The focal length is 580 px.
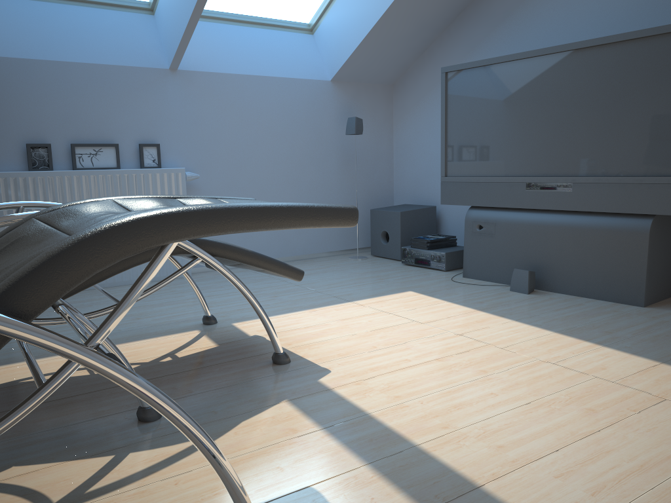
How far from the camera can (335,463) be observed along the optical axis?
61.1 inches

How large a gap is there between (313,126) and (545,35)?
1.91 meters

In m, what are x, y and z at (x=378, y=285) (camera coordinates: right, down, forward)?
(0.28, 0.22, 3.84)

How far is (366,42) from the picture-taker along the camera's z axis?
15.0ft

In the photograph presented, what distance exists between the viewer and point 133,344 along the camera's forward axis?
2654 millimetres

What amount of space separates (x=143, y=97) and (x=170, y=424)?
9.56 feet

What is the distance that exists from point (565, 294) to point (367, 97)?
2597 mm

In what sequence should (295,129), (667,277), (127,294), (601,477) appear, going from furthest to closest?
(295,129), (667,277), (601,477), (127,294)

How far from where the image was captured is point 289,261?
4882 mm

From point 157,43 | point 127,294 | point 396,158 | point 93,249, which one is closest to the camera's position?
point 93,249

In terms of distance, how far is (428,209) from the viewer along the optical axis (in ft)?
15.9

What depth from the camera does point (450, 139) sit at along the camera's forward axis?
13.3ft

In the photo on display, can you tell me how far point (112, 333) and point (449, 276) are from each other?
228cm

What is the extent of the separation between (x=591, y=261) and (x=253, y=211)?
8.72 feet

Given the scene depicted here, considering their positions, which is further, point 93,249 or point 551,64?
point 551,64

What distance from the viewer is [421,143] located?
5.07m

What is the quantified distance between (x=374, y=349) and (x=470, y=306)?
36.5 inches

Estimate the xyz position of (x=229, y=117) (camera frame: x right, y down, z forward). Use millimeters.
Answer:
(-812, -1028, 4459)

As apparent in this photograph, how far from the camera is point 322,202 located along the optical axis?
5.02 metres

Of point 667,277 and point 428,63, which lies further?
point 428,63

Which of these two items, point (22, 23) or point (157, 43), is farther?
point (157, 43)

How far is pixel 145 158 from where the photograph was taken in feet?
13.4

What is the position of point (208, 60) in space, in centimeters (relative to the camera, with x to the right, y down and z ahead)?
(-95, -144, 437)
